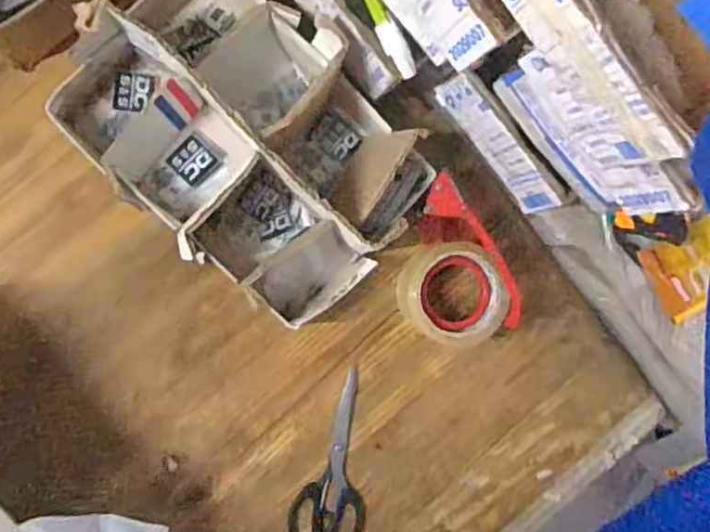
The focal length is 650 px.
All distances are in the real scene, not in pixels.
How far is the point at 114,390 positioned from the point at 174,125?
267 mm

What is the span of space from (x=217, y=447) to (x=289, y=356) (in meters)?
0.116

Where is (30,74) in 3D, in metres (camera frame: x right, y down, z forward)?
(-0.319, -0.188, 0.635)

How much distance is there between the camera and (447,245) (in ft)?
2.122

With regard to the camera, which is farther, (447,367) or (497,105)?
(447,367)

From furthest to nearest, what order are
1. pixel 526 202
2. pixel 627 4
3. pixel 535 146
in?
pixel 526 202 > pixel 535 146 > pixel 627 4

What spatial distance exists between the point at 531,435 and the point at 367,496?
7.49 inches

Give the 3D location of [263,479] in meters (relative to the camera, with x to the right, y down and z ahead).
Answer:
(-0.094, 0.219, 0.665)

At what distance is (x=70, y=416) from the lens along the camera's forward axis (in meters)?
0.635

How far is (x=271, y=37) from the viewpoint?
638 millimetres

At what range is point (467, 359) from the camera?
0.708 metres

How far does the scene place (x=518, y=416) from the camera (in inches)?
28.13

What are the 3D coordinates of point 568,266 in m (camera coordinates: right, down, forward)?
(0.234, 0.000, 0.717)

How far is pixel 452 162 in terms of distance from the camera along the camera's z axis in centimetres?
71.5

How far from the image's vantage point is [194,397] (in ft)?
2.127

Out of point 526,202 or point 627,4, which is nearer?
point 627,4

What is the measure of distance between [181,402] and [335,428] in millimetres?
159

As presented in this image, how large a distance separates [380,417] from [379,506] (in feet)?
0.308

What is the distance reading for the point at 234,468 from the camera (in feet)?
2.162

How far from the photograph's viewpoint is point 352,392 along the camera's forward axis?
2.214 feet

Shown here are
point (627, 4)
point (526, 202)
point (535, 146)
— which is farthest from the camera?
point (526, 202)

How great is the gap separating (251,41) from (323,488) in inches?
17.86

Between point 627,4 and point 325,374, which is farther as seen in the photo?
point 325,374
